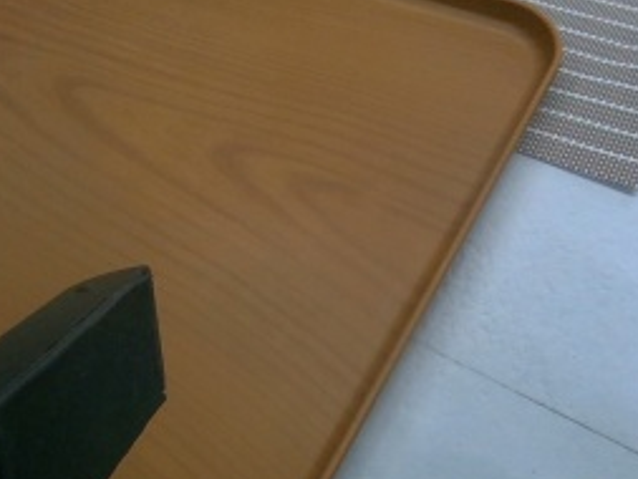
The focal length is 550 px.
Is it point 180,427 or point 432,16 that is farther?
point 432,16

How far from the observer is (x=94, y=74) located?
279 mm

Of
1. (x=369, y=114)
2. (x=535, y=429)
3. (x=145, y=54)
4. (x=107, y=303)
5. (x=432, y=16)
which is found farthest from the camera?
(x=145, y=54)

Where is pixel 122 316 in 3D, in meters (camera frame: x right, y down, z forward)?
(-0.027, 0.011, 0.080)

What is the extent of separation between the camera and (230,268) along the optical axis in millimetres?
208

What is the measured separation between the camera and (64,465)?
6.8 centimetres

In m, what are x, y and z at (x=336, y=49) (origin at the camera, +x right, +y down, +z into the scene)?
(0.009, -0.089, 0.258)

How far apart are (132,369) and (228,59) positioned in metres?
0.214

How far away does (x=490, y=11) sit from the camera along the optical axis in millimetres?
246

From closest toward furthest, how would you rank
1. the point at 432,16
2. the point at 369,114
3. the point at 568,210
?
the point at 568,210 → the point at 369,114 → the point at 432,16

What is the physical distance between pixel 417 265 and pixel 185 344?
0.086 metres

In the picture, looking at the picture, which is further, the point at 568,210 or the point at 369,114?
the point at 369,114

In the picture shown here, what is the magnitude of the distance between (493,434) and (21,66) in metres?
0.281

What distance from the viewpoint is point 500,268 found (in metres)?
0.191

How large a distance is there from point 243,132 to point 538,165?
12.4 centimetres

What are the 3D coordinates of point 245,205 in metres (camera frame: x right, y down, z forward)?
(-0.028, -0.013, 0.221)

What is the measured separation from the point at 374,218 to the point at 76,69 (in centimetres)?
17.5

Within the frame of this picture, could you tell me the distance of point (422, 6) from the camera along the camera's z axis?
0.856 ft

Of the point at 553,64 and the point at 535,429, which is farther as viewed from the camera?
the point at 553,64

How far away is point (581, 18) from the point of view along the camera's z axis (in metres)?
0.244

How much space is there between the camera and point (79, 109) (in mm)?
269

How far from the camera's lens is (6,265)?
0.229m

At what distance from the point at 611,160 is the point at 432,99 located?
0.077 meters
